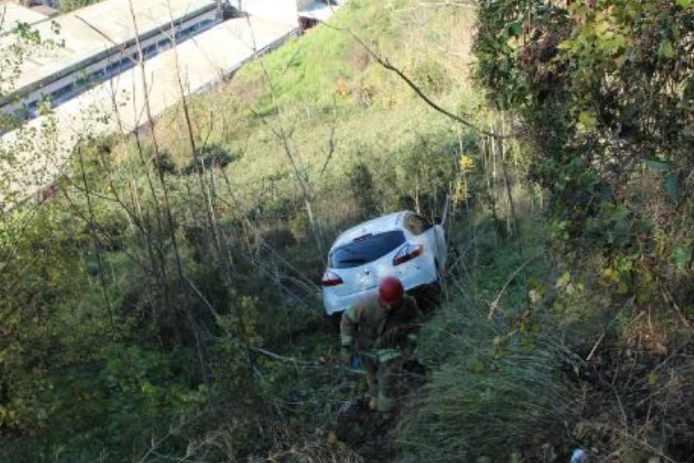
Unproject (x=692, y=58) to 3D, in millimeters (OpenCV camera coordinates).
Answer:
(2055, -1030, 4732)

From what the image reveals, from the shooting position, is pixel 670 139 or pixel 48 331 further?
pixel 48 331

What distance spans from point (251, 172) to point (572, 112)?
17.8m

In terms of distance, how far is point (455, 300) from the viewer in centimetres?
824

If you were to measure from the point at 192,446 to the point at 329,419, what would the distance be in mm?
1508

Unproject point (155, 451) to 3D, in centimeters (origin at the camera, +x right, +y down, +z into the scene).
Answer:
(-179, 205, 730)

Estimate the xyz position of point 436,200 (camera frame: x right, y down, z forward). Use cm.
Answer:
(167, -58, 1468)

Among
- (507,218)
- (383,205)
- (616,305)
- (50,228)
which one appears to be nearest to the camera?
(616,305)

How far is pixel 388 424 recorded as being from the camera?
6.42 meters

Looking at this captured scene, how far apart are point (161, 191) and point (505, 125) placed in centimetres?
925

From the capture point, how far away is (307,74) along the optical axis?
34.7m

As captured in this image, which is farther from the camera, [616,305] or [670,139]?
[616,305]

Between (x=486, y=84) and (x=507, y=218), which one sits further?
(x=507, y=218)

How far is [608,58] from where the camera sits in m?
4.28

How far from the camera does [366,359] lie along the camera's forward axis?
675 centimetres

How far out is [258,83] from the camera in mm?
34122

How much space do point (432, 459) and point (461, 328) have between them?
6.86ft

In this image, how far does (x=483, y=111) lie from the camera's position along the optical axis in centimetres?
1166

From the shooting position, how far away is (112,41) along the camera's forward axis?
868cm

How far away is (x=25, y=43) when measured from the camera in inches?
346

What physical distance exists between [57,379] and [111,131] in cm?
1665

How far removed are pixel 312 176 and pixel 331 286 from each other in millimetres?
8207

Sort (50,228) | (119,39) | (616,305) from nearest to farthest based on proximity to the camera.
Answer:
(616,305)
(50,228)
(119,39)
